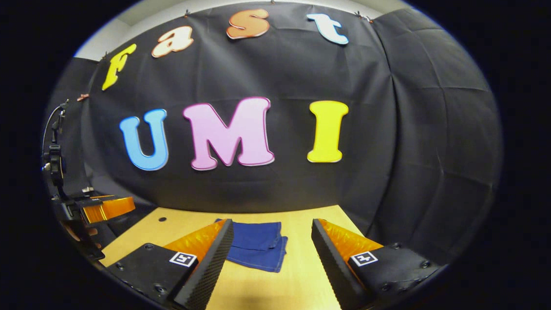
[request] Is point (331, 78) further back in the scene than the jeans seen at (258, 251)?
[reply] yep
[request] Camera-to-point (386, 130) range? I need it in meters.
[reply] around 0.628 metres
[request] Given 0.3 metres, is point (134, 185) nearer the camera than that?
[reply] nope
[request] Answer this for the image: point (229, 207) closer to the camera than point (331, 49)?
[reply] nope
